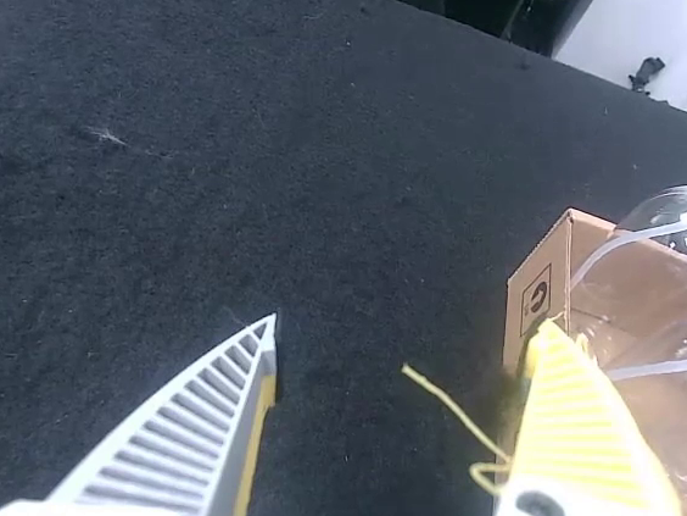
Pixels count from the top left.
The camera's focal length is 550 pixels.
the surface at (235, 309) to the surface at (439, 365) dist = 82 mm
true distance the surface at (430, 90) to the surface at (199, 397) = 263 mm
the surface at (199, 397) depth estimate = 97 mm
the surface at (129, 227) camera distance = 218 mm
